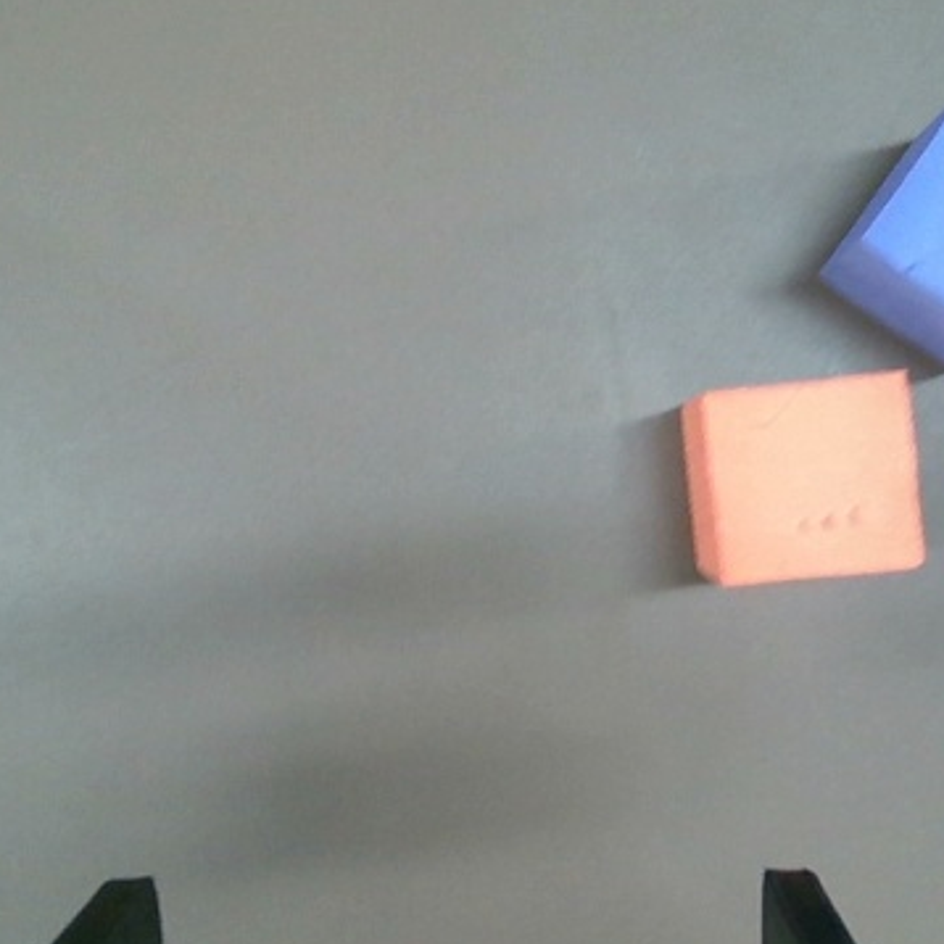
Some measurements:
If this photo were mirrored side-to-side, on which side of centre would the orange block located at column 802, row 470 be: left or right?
Left
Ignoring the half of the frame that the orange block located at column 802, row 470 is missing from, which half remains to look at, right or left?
Right
